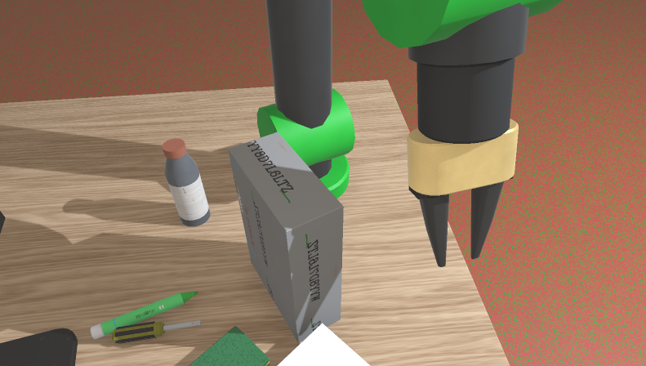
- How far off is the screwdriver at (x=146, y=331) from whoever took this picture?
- 52.3 cm.
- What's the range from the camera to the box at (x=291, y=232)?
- 39.1 cm.
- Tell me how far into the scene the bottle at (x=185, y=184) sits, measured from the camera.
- 61.3 cm.
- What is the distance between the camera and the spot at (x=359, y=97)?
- 94.8 cm.
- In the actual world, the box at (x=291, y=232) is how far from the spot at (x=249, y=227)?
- 15.6 cm.
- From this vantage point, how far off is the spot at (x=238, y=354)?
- 48.1 cm.
